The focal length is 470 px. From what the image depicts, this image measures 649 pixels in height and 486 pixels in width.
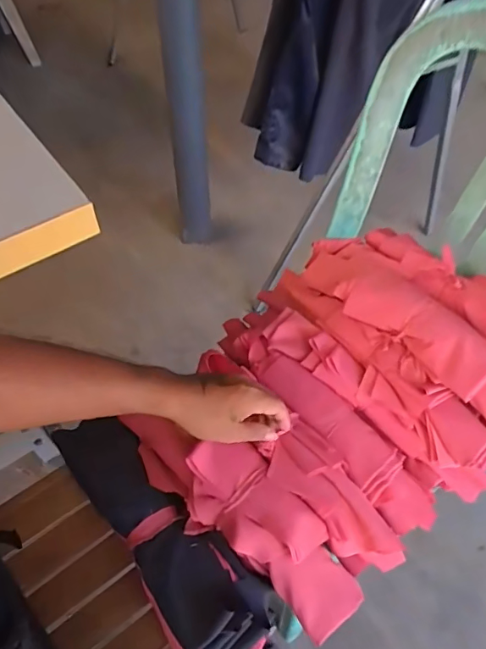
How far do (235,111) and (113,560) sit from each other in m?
1.19

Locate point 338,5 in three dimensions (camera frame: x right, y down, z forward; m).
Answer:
(0.210, -0.675, 1.149)

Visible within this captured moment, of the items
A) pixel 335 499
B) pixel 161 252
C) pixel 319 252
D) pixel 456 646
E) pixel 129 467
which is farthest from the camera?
pixel 161 252

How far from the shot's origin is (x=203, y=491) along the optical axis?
0.53 meters

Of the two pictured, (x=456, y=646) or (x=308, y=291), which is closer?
(x=308, y=291)

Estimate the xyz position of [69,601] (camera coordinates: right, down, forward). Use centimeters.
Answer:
(-20.9, 33.7, 52.7)

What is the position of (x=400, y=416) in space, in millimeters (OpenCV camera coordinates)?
(195, 119, 571)

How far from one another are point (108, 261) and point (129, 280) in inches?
4.99

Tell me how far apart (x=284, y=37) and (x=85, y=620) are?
1238 mm

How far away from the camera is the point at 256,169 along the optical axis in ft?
4.44

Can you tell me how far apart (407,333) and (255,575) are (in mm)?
341

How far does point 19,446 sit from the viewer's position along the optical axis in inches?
34.68

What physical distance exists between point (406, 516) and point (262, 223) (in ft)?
3.35

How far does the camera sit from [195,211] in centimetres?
144.6

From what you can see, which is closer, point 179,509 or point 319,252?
point 179,509

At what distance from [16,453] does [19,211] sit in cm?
57.7

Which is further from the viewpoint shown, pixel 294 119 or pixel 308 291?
pixel 294 119

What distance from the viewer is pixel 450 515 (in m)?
0.99

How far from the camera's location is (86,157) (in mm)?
1686

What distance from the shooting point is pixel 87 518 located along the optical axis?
0.58m

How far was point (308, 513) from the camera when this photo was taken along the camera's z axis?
516 millimetres

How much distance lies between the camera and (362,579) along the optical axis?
907 mm

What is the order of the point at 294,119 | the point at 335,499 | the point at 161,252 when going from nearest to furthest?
the point at 335,499 < the point at 294,119 < the point at 161,252
